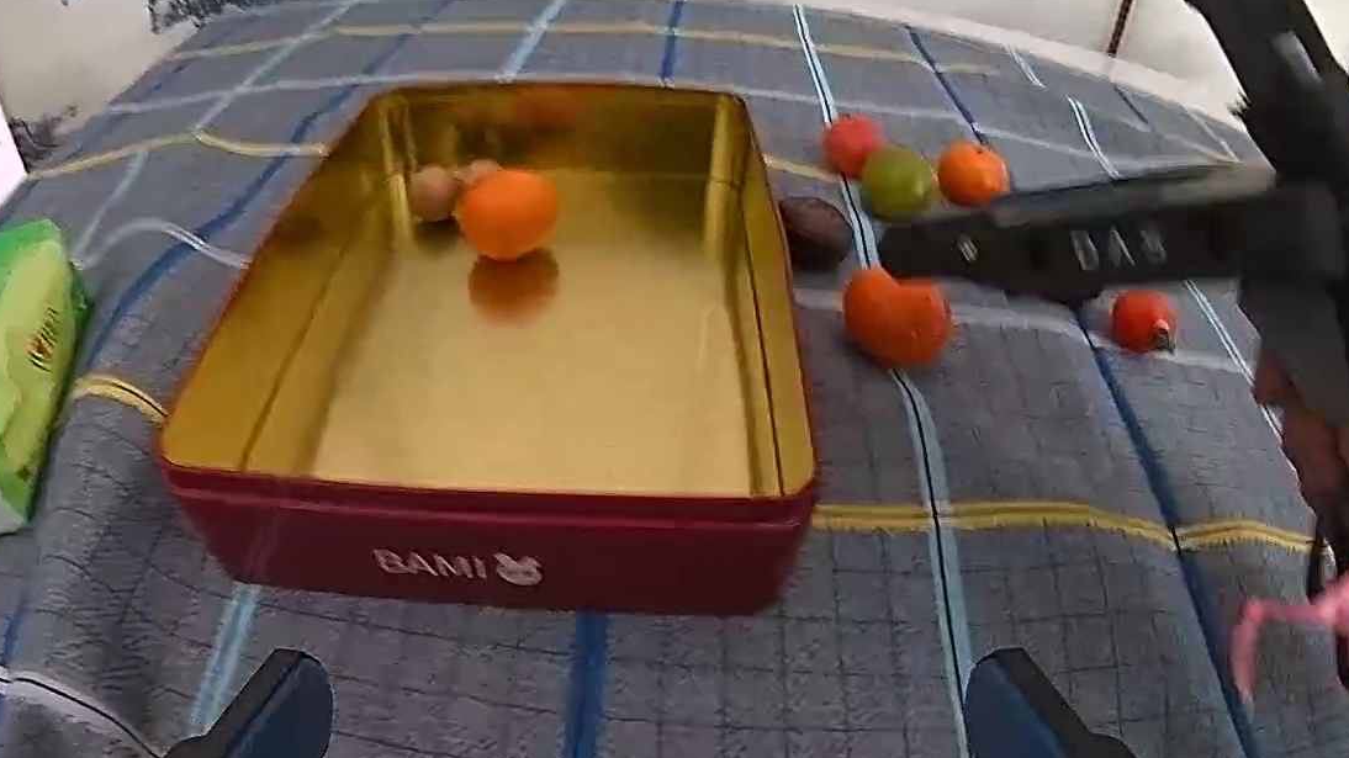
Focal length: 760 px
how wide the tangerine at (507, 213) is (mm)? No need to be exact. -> Approx. 41 mm.
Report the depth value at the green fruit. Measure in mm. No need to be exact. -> Approx. 328 mm.
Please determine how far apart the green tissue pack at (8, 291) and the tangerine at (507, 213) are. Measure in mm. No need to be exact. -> Approx. 211 mm.
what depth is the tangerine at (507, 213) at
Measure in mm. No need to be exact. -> Approx. 287 mm.
